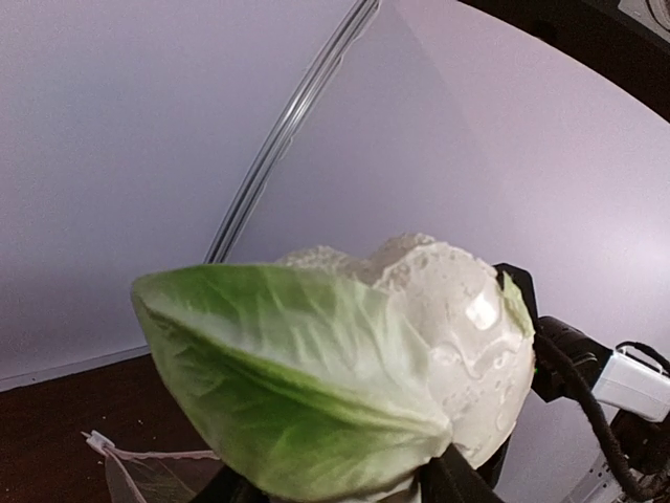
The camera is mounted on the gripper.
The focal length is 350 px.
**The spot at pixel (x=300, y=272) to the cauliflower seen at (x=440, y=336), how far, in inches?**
Somewhere around 1.5 inches.

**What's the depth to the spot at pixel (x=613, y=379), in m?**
I'd estimate 0.259 meters.

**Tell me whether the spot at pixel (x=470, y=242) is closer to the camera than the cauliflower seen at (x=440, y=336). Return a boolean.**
False

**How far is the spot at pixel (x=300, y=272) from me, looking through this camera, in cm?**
That's 7.3 centimeters.

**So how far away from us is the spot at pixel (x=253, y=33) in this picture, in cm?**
Around 48.2 centimeters.

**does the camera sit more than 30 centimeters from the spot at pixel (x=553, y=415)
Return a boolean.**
True

